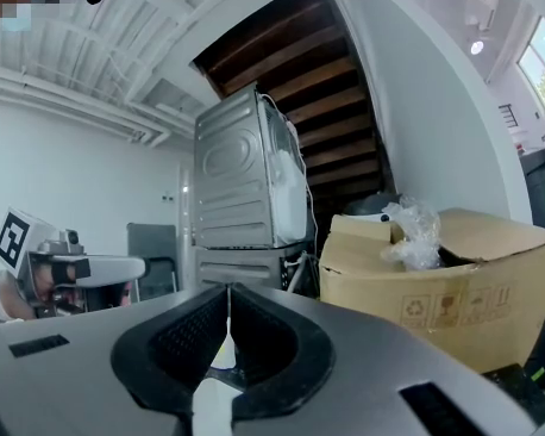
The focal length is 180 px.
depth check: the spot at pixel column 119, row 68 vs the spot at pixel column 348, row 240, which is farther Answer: the spot at pixel column 119, row 68
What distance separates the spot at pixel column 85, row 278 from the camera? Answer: 11.8 cm
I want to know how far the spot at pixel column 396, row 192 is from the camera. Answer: 198.9 cm
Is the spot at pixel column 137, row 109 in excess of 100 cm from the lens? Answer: yep
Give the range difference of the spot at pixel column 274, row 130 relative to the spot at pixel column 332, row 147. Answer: -103.7 cm
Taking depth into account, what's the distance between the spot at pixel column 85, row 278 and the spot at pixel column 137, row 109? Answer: 228.9 cm
